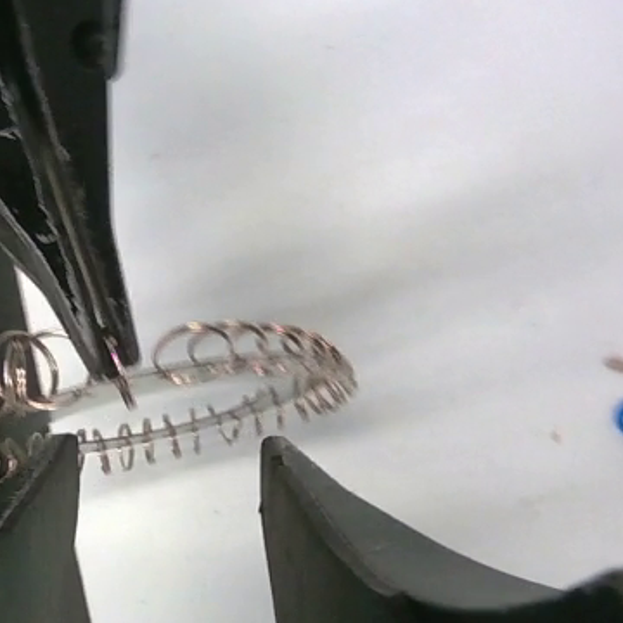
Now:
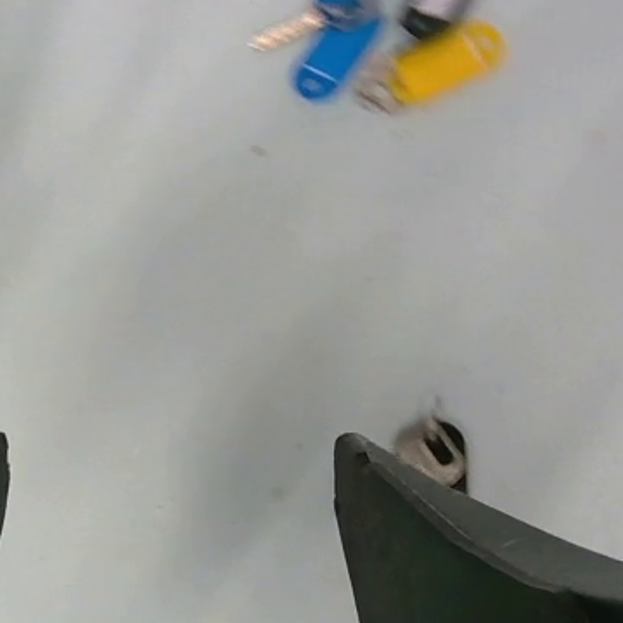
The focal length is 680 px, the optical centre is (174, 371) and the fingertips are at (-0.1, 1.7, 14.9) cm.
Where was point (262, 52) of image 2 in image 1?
[609, 370]
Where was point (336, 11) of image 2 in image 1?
out of view
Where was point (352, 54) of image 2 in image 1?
out of view
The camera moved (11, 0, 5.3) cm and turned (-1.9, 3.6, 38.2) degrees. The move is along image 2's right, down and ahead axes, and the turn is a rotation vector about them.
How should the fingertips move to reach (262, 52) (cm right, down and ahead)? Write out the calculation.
Match in image 1: (609, 370)
Lens distortion: small
Without the rotation = (609, 370) rotated by (1.9, -3.6, -38.2) degrees = (460, 101)
Parallax in x = 460 - 262 = 198 px
Pixels from centre = 460 - 174 = 286 px
Depth = (focal length × move right - pixels from centre × move ahead) / parallax = (680 × 11 - 286 × 5.3) / 198 = (7480 - 1515.8) / 198 = 5964.2 / 198 = 30.1 cm
Right of the camera = (x - centre x) × depth / focal length = (262 - 174) × 30.1 / 680 = 3.9 cm
Down from the camera = (y - centre y) × depth / focal length = (52 - 371) × 30.1 / 680 = -14.1 cm
From the fingertips = (right, down, depth) - fingertips = (3.9, -14.1, 30.1) - (-0.1, 1.7, 14.9) = (4.0, -15.8, 15.2) cm
Would closing now pinch that exact spot? no
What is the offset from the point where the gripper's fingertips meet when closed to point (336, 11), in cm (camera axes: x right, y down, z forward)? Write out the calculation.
Match in image 1: out of view, so can't triangulate
Estimated depth ≈ 28.1 cm
Right of the camera ≈ 6.8 cm
Down from the camera ≈ -15.1 cm
From the fingertips = (right, down, depth) - fingertips = (6.8, -15.1, 28.1) - (-0.1, 1.7, 14.9) = (6.9, -16.8, 13.2) cm
Would closing now pinch that exact spot? no
